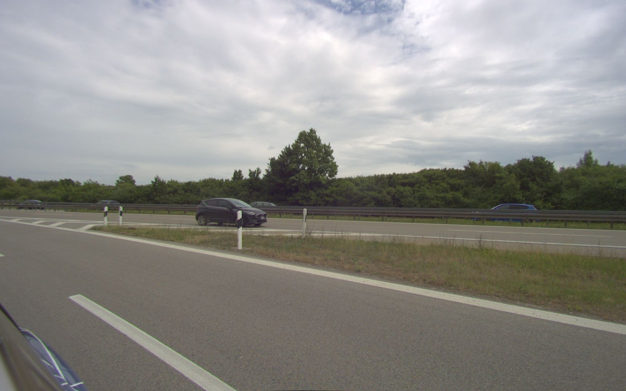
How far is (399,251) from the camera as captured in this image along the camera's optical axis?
8.95 m

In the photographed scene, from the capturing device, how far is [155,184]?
58.5 metres

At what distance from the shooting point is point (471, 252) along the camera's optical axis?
28.0 feet

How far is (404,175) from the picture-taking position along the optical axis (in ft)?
144

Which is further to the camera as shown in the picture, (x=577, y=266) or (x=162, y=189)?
(x=162, y=189)

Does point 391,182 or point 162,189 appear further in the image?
point 162,189

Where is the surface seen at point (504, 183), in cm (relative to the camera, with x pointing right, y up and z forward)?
(2264, 119, 3751)

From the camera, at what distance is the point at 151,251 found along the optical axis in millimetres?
9176

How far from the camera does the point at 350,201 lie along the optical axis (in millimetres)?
43388

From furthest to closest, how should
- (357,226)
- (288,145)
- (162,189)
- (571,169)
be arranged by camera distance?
(162,189)
(288,145)
(571,169)
(357,226)

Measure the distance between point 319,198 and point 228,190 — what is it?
16.7m

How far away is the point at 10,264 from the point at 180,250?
12.2ft

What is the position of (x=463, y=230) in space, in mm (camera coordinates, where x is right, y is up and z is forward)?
(7486, -1691, 15689)

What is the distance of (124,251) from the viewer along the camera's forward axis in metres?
9.37

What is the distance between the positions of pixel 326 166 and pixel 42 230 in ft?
117

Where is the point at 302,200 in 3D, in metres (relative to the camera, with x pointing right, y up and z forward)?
(-0.83, -0.84, 47.16)

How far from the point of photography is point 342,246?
9526 mm

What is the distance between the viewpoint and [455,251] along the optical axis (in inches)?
335

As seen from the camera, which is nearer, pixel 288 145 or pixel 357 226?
pixel 357 226

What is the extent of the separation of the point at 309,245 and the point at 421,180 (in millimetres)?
34676

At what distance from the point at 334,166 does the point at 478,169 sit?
61.7 ft

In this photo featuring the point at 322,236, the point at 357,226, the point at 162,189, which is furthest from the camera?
the point at 162,189

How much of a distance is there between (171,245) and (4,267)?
3.96 meters
